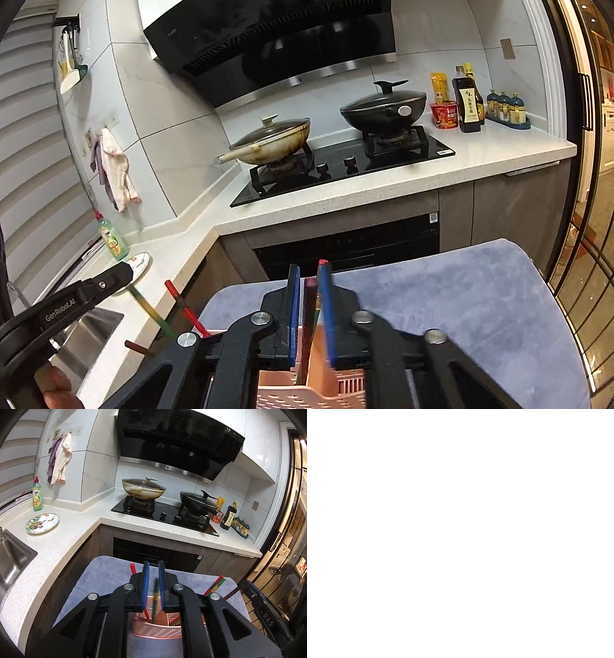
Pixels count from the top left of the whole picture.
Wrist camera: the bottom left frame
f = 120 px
the grey-blue mat near (x=107, y=577) distance to camera (cm) = 37.4
distance from camera to the pink perforated utensil basket near (x=157, y=632) (cm) = 18.9
the white counter near (x=57, y=543) camera range (cm) = 33.9
pixel (x=161, y=504) depth estimate (cm) = 104.5
nearest to cam (pixel (x=219, y=524)|pixel (x=224, y=586)) = pixel (x=224, y=586)
pixel (x=194, y=515) camera depth (cm) = 88.3
closest to lens, pixel (x=174, y=476) or pixel (x=220, y=456) = pixel (x=220, y=456)
pixel (x=215, y=553) depth value (cm) = 71.6
